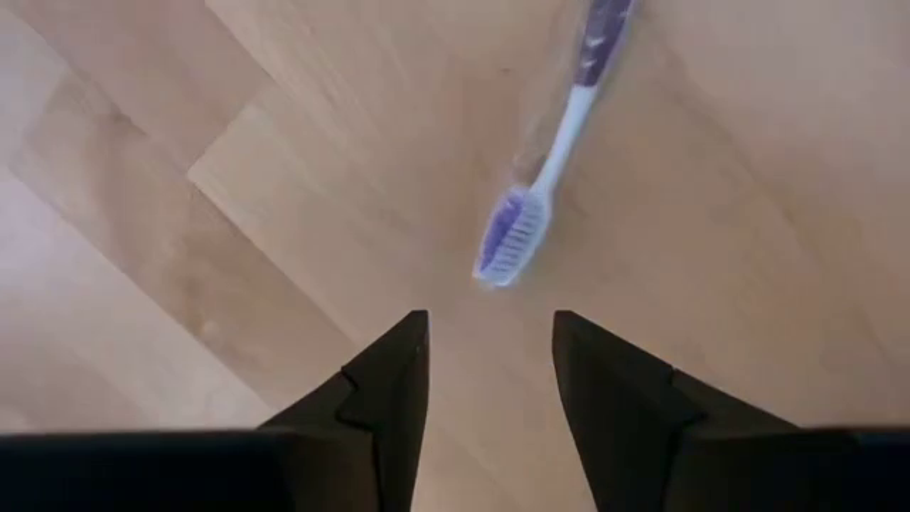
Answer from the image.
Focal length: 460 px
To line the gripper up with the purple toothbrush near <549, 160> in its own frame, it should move 2 centimeters right and 3 centimeters up.
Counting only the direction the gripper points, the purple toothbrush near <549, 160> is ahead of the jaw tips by 5 centimeters.
